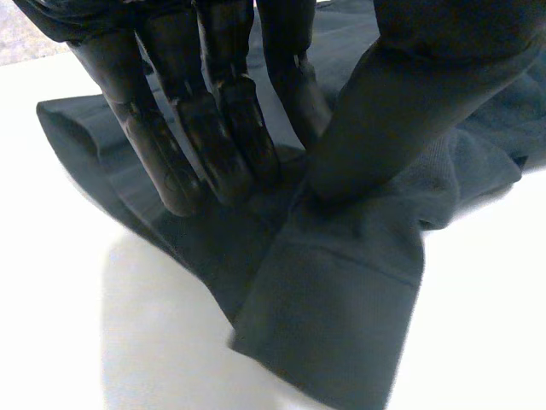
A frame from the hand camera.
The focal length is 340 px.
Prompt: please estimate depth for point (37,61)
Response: 52.9 cm

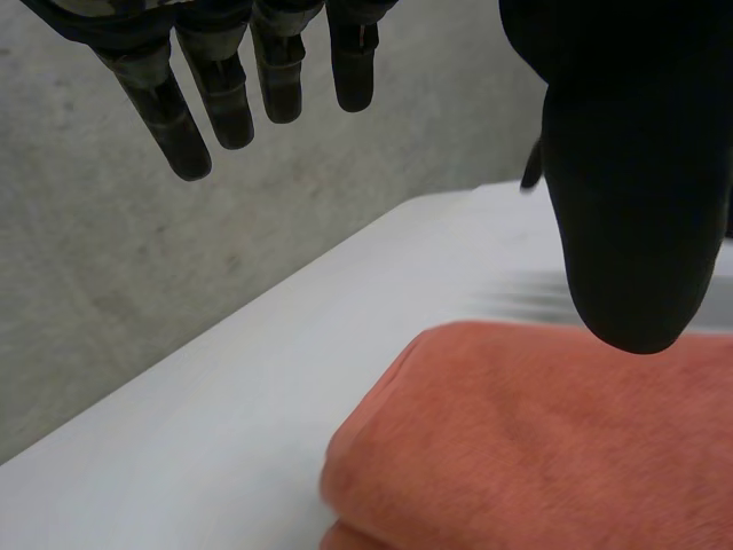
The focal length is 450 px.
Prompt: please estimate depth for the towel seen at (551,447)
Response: 24.5 cm

